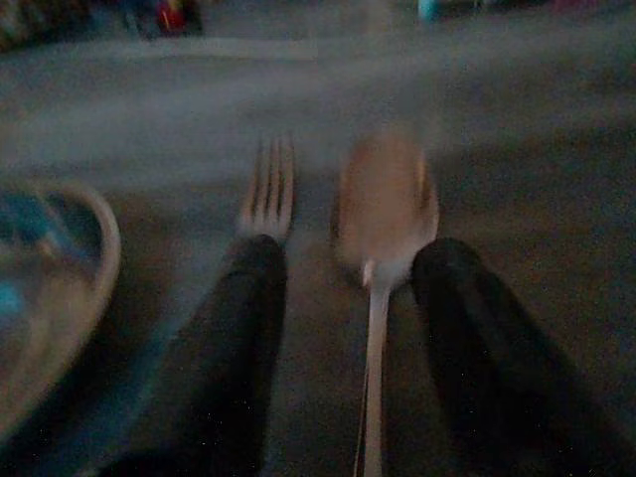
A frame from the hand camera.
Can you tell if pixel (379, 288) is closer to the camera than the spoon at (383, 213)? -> Yes
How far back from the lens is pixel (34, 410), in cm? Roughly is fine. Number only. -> 10
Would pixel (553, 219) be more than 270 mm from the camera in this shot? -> No
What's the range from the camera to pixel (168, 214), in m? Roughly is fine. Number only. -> 0.17
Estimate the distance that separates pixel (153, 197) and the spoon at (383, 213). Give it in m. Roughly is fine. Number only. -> 0.10
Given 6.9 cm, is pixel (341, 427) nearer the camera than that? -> No
